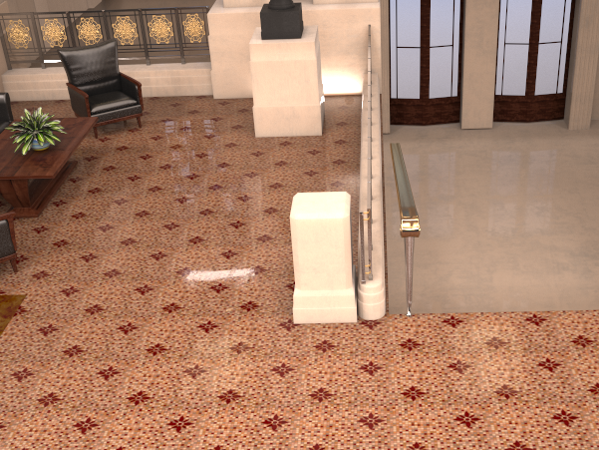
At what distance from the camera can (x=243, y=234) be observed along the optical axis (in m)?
7.40

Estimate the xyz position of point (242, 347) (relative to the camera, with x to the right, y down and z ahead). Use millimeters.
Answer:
(-382, 821, 5860)

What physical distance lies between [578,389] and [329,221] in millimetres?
1898

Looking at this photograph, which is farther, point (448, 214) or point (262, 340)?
point (448, 214)

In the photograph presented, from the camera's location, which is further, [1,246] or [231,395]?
[1,246]

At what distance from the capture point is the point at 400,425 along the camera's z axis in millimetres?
5001

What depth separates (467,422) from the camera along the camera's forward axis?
4.98 m

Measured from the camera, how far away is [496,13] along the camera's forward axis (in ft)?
55.2

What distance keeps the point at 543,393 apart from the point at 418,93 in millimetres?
13231

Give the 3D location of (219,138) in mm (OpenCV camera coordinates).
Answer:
(-833, -896, 9516)

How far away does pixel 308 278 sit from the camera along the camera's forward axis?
19.5 feet

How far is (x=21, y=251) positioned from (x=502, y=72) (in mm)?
12456

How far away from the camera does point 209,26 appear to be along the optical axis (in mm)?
10376

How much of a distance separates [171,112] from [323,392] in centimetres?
575

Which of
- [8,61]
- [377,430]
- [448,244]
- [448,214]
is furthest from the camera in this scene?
[448,214]

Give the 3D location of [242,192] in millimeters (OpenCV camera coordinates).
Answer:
(-517, -291, 8206)

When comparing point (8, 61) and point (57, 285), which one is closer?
point (57, 285)

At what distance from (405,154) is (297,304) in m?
11.2

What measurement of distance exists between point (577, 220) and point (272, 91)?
6766 millimetres

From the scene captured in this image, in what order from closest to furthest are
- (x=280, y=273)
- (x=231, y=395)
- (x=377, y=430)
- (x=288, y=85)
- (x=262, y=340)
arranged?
(x=377, y=430)
(x=231, y=395)
(x=262, y=340)
(x=280, y=273)
(x=288, y=85)

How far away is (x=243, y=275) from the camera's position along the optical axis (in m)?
6.76

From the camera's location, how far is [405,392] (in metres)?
5.29

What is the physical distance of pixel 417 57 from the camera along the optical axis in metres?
17.6
